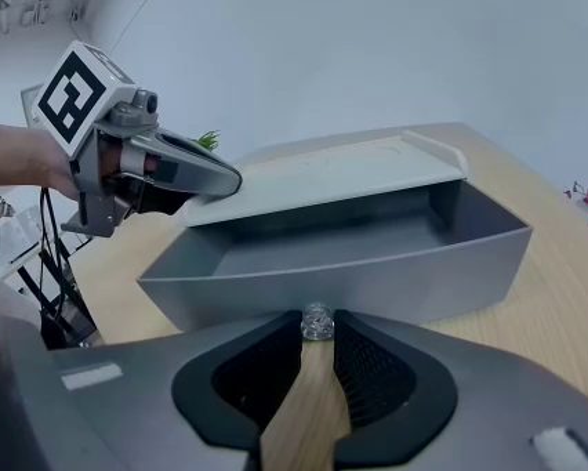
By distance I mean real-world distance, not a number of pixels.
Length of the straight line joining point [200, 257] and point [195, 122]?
54.6 inches
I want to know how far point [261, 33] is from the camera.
28.3 inches
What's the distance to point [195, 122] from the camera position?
47.5 inches
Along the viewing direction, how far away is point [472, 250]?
3.5 inches
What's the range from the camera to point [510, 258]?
3.5 inches
